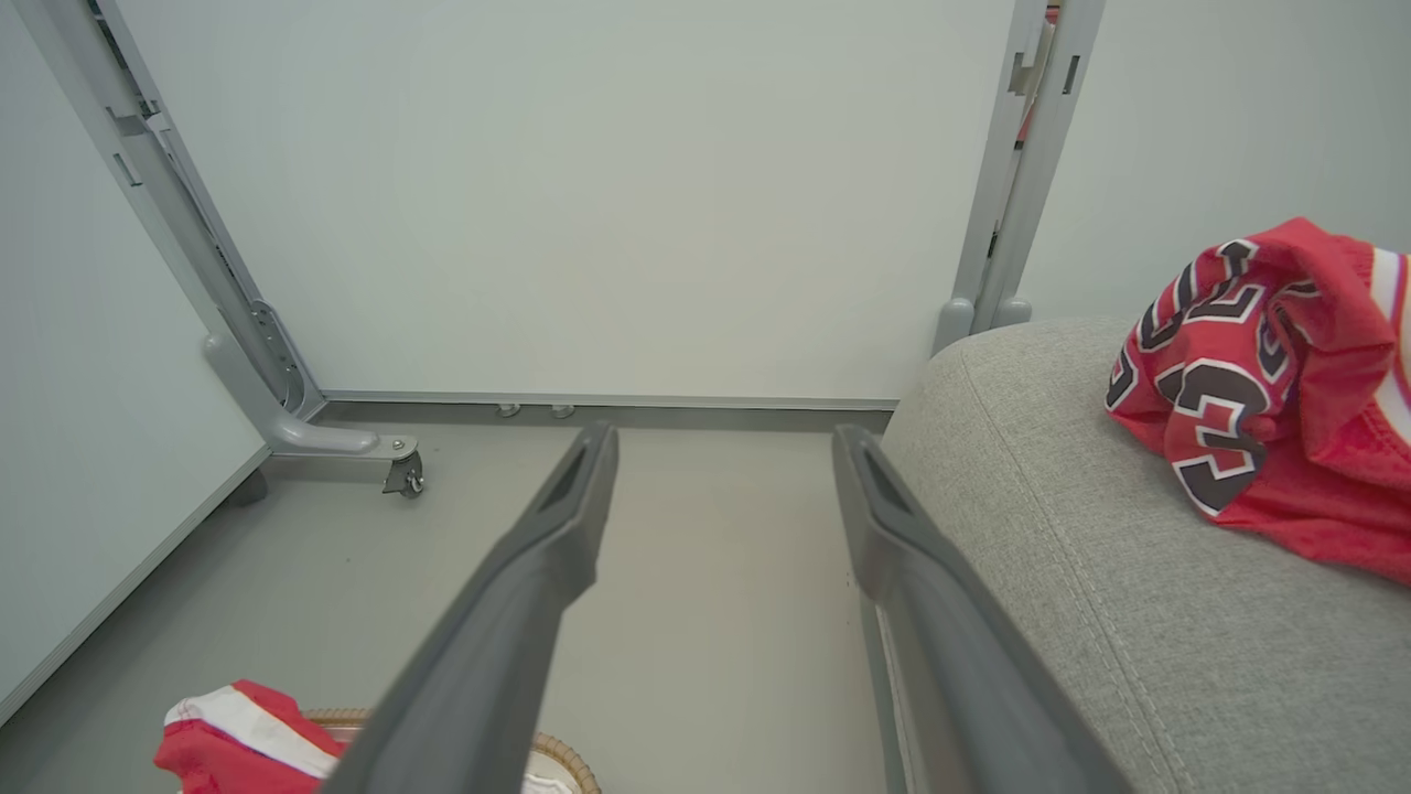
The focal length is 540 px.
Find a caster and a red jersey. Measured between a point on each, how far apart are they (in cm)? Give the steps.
Caster: pixel (404, 481), depth ≈ 77.5 cm
Red jersey: pixel (1261, 387), depth ≈ 21.4 cm
Gap across the image ≈ 67.7 cm
Depth gap = 77.5 - 21.4 = 56.1 cm
Total distance = √(gap across the image² + depth gap²) = √(67.7² + 56.1²) = 87.9 cm
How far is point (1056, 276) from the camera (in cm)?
65.9
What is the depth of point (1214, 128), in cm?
53.9
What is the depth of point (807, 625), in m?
0.608
